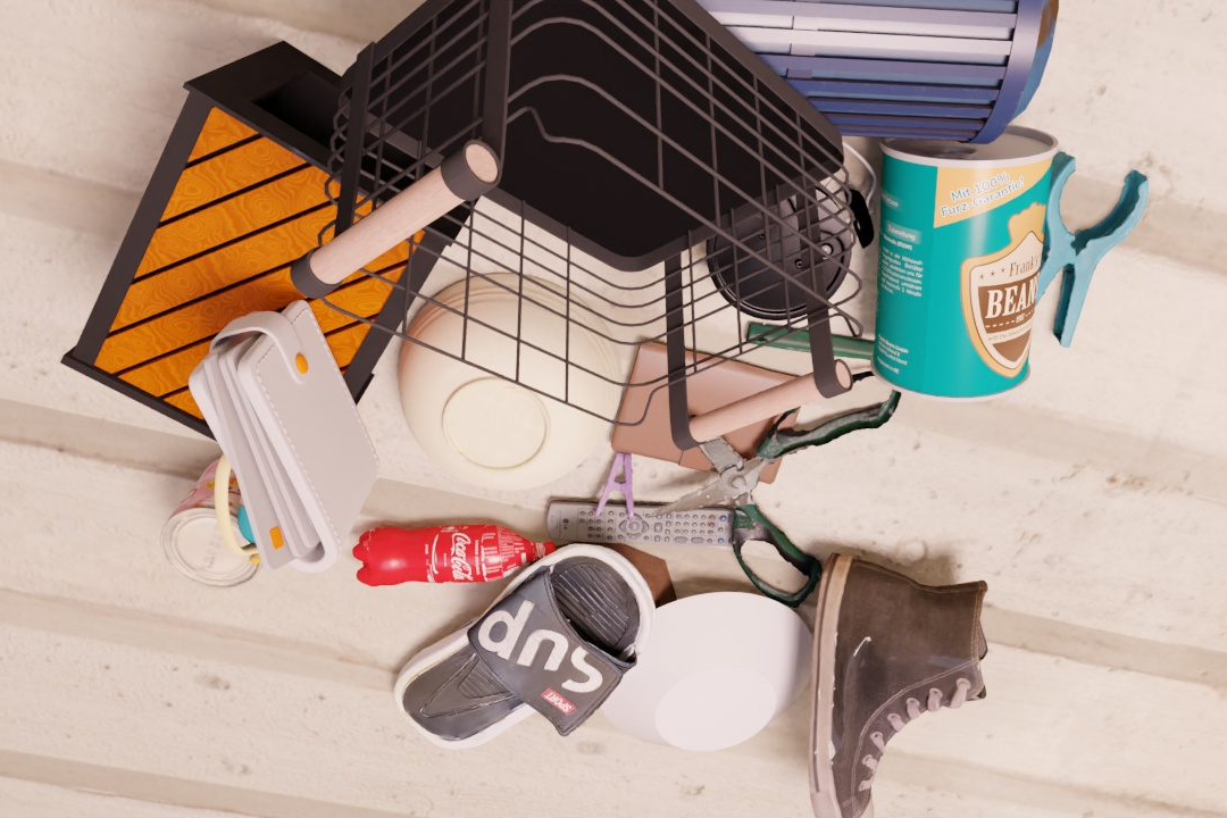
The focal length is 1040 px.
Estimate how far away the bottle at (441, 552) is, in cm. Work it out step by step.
Endpoints: (353, 554), (555, 548)
Physical size ≈ 14.6 cm
Apparent size = sqrt((555 - 353)^2 + (554 - 548)^2) = 202 px
Distance from the camera = focal length * physical size / apparent size = 1040 * 14.6 / 202 = 75.2 cm
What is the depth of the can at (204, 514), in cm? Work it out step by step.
Endpoints: (209, 464), (244, 582)
Physical size ≈ 8.5 cm
Apparent size = sqrt((244 - 209)^2 + (582 - 464)^2) = 123 px
Distance from the camera = focal length * physical size / apparent size = 1040 * 8.5 / 123 = 71.9 cm
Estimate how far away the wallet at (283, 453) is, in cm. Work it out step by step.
Endpoints: (234, 319), (336, 561)
Physical size ≈ 12.8 cm
Apparent size = sqrt((336 - 234)^2 + (561 - 319)^2) = 263 px
Distance from the camera = focal length * physical size / apparent size = 1040 * 12.8 / 263 = 50.6 cm
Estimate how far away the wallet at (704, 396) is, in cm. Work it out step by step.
Endpoints: (614, 425), (781, 464)
Physical size ≈ 11.9 cm
Apparent size = sqrt((781 - 614)^2 + (464 - 425)^2) = 171 px
Distance from the camera = focal length * physical size / apparent size = 1040 * 11.9 / 171 = 72.4 cm
